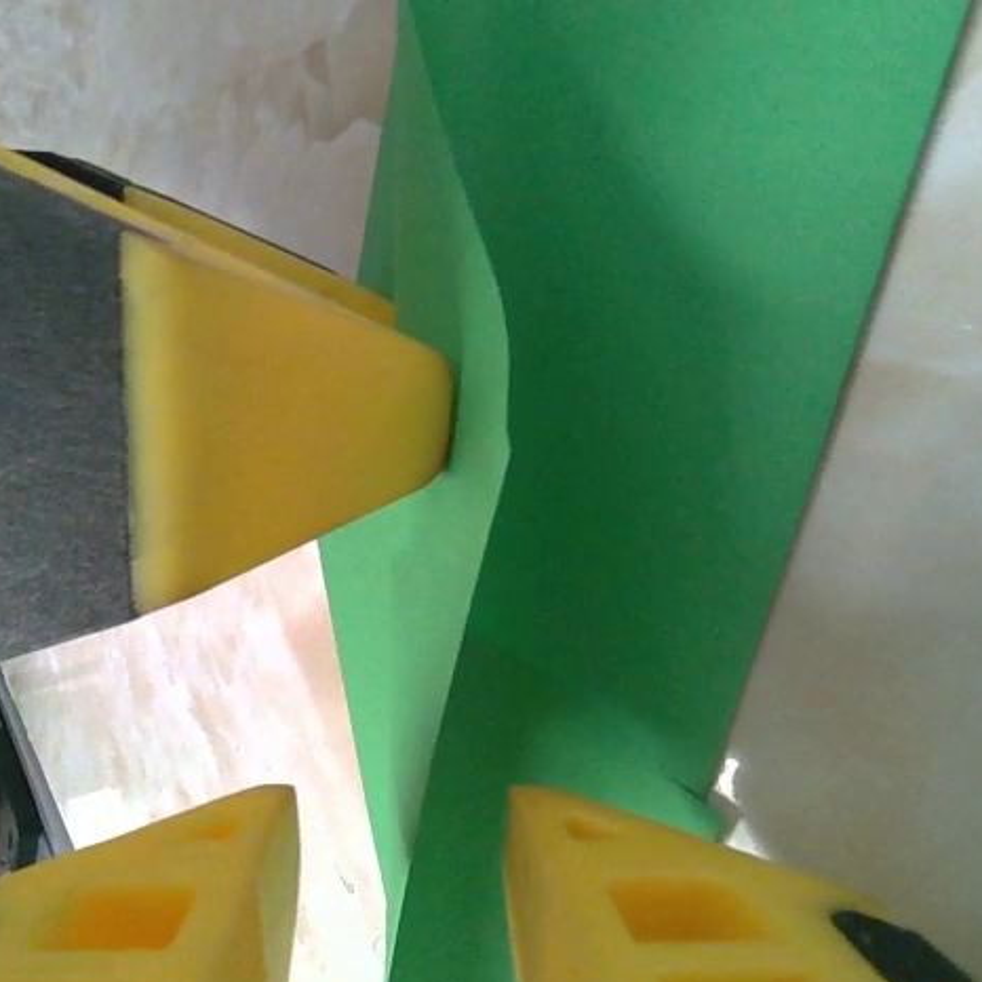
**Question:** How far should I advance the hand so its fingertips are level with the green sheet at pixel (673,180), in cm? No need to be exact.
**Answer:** 4

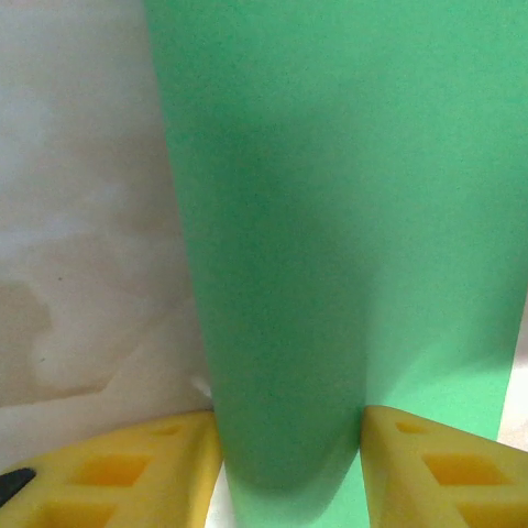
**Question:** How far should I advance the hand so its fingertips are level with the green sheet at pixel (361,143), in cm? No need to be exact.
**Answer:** 1

